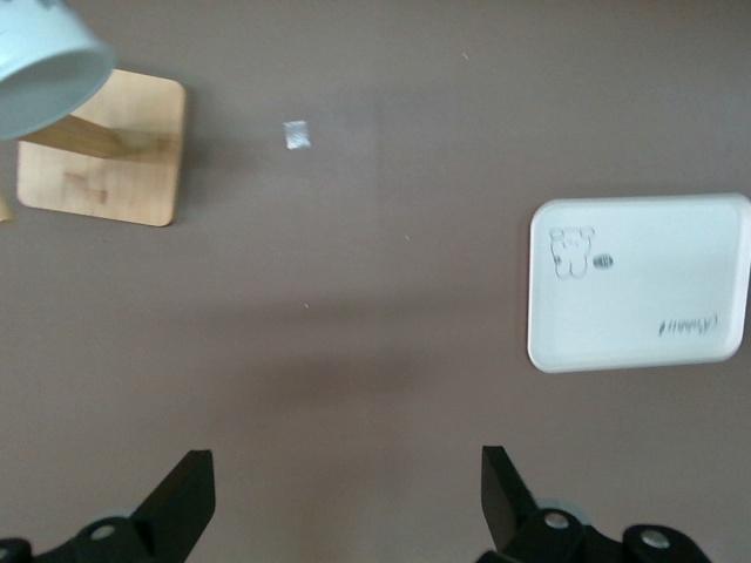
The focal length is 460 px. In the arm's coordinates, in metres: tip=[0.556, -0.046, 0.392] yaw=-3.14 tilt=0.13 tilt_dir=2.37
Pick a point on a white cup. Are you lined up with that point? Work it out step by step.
White cup: at (55, 65)
Going straight down, the gripper lands at: (341, 281)
Gap right in the picture ≈ -0.181 m
Gap up in the picture ≈ 0.184 m
Picture right, in the arm's axes = (cos(yaw), sin(yaw)) = (cos(-3.14), sin(-3.14)) = (-1.000, -0.002)
Picture up, in the arm's axes = (-sin(yaw), cos(yaw)) = (0.002, -1.000)
Move = gap right × picture right + gap up × picture up = -0.181 × (-1.000, -0.002) + 0.184 × (0.002, -1.000) = (0.181, -0.184) m
Target = tip + move = (0.556, -0.046) + (0.181, -0.184) = (0.737, -0.230) m
Distance to move = √(0.181² + (-0.184)²) = 0.258 m
Lined up (within 0.02 m)? 0.258 ≥ 0.02, so no
